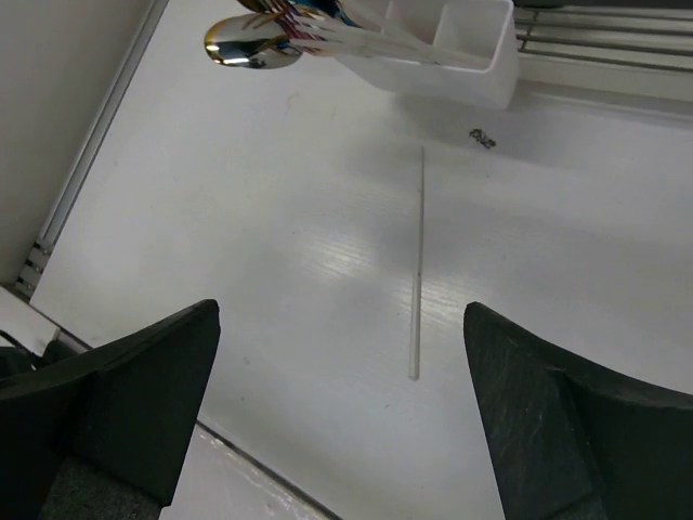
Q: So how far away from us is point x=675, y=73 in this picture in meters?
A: 0.322 m
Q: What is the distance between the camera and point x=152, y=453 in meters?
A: 0.102 m
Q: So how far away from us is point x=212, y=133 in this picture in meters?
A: 0.557 m
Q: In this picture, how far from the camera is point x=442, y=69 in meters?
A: 0.309 m
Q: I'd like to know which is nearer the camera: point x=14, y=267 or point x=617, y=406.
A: point x=617, y=406
